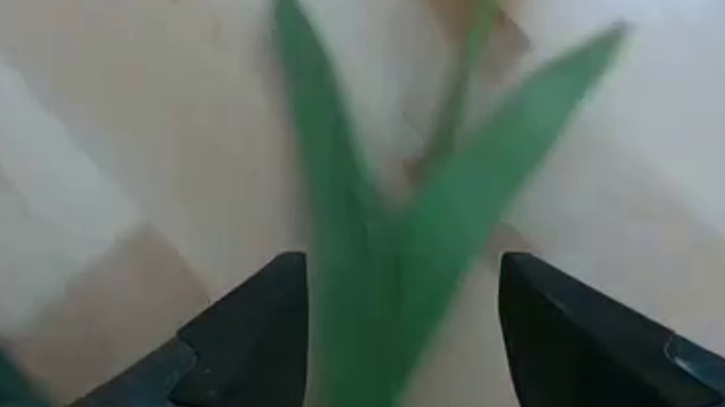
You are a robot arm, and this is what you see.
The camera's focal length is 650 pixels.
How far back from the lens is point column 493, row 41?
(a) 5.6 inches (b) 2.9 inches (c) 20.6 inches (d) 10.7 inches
a

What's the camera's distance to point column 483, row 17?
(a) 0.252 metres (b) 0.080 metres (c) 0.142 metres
c

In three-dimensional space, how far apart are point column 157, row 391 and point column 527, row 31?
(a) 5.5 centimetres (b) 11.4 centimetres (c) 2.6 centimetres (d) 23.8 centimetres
b

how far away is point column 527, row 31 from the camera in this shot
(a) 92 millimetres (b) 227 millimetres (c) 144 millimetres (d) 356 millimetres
c

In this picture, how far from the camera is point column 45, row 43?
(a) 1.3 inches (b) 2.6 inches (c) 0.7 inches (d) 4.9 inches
d

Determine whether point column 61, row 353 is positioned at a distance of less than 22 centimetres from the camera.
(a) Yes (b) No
a

